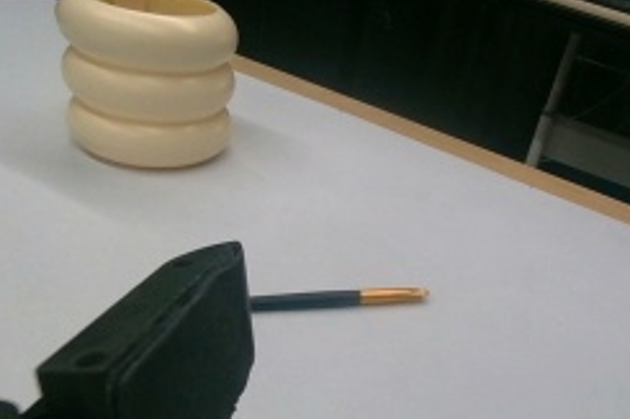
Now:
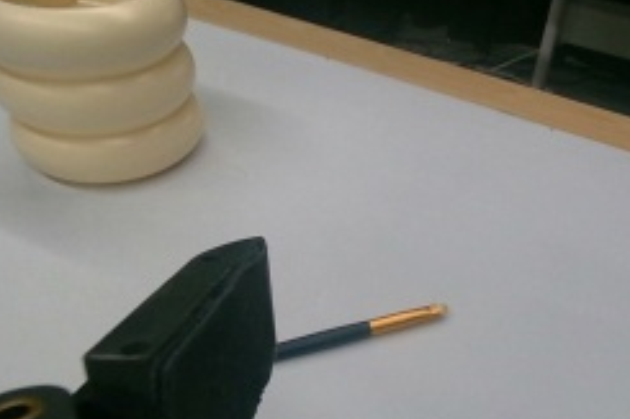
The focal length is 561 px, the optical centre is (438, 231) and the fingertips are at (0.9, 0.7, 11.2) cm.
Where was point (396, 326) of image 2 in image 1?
[383, 299]
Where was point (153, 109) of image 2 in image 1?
[191, 109]
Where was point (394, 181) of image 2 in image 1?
[392, 201]
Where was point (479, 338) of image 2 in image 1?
[456, 320]
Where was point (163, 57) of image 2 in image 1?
[210, 69]
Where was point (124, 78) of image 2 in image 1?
[174, 77]
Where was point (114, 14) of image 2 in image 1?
[179, 23]
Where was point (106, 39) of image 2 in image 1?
[167, 42]
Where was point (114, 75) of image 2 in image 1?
[166, 73]
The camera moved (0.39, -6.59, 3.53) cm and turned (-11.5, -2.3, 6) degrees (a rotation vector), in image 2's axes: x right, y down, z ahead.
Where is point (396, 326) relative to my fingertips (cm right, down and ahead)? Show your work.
Match in image 1: (383, 299)
Lens distortion: small
Without the rotation = (383, 299) rotated by (11.5, 2.3, -6) degrees = (407, 190)
Disparity in y = 190 - 326 = -136 px
Pixels from centre = 190 - 231 = -41 px
Depth = (focal length * move down - pixels from centre * move ahead) / disparity = (561 * (-6.59) - (-41) * 3.53) / (-136) = (-3696.99 - (-144.73)) / (-136) = -3552.26 / (-136) = 26.1 cm
Right of the camera = (x - centre x) * depth / focal length = (396 - 438) * 26.1 / 561 = -2.0 cm
Down from the camera = (y - centre y) * depth / focal length = (326 - 231) * 26.1 / 561 = 4.4 cm
From the fingertips = (right, down, depth) - fingertips = (-2.0, 4.4, 26.1) - (0.9, 0.7, 11.2) = (-2.9, 3.7, 14.9) cm
Between the fingers? no
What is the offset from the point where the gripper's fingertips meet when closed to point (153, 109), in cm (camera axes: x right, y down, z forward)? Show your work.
Match in image 1: (191, 109)
Lens distortion: small
Without the rotation = (191, 109) rotated by (11.5, 2.3, -6) degrees = (185, 15)
Disparity in y = 15 - 109 = -94 px
Pixels from centre = 15 - 231 = -216 px
Depth = (focal length * move down - pixels from centre * move ahead) / disparity = (561 * (-6.59) - (-216) * 3.53) / (-94) = (-3696.99 - (-762.48)) / (-94) = -2934.51 / (-94) = 31.2 cm
Right of the camera: about -16.0 cm
Down from the camera: about -6.9 cm
From the fingertips = (right, down, depth) - fingertips = (-16.0, -6.9, 31.2) - (0.9, 0.7, 11.2) = (-16.9, -7.6, 20.0) cm
Between the fingers? no
